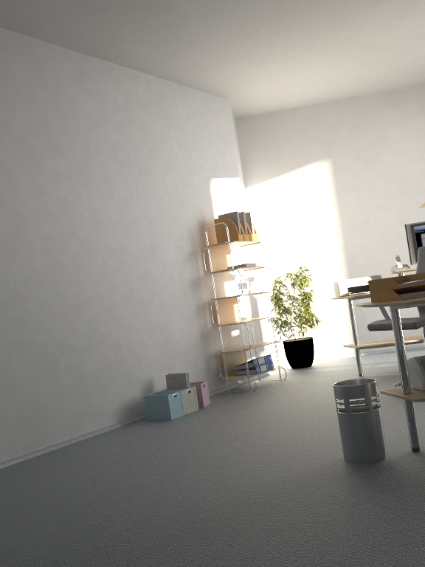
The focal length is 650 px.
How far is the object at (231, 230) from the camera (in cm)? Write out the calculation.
Opposite edges: (216, 235), (246, 235)
Physical size ≈ 28.8 cm
Apparent size = 246 - 216 = 30 px
Depth = focal length * physical size / apparent size = 650 * 28.8 / 30 = 624.0 cm
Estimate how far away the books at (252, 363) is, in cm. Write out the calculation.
Opposite edges: (235, 371), (272, 361)
Physical size ≈ 36.5 cm
Apparent size = sqrt((272 - 235)^2 + (371 - 361)^2) = 38 px
Depth = focal length * physical size / apparent size = 650 * 36.5 / 38 = 624.3 cm
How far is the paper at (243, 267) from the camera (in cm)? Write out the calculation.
Opposite edges: (227, 267), (264, 266)
Physical size ≈ 35.7 cm
Apparent size = sqrt((264 - 227)^2 + (267 - 266)^2) = 37 px
Depth = focal length * physical size / apparent size = 650 * 35.7 / 37 = 627.2 cm
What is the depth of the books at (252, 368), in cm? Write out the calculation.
Opposite edges: (235, 368), (273, 367)
Physical size ≈ 36.2 cm
Apparent size = sqrt((273 - 235)^2 + (368 - 367)^2) = 38 px
Depth = focal length * physical size / apparent size = 650 * 36.2 / 38 = 619.2 cm
